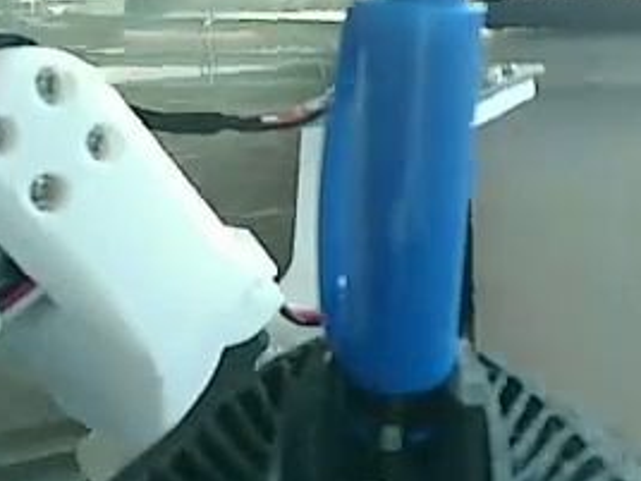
Input: The point at column 508, row 228 vs the blue marker located at column 403, row 187: is the first one nearer the camera? Write 1 for yes and 0 for no.
Output: 0
Input: What is the true 3D distance from the point at column 336, row 374 to the blue marker located at column 403, row 187? Measure in centimetres. Digits only.
Output: 2.5
Input: From where this photo was taken, how far away is the point at column 493, row 195? Measure in centimetres. Digits only.
Output: 77.7
Input: Let me know the depth of the point at column 630, row 431. Measure in centimetres. Digits only.
Output: 68.9
Input: i need the depth for the point at column 336, row 374
Measure in centimetres. Digits only.
Output: 12.4
Input: What's the distance to the point at column 395, row 269 from the camera position? Measure in centimetres. Digits only.
Output: 11.4
Input: Depth reading at the point at column 568, row 209? Measure in centimetres. Digits only.
Output: 70.9
Input: From the camera, how far is the point at column 273, row 13? Measure in centimetres. Digits only.
Output: 71.7
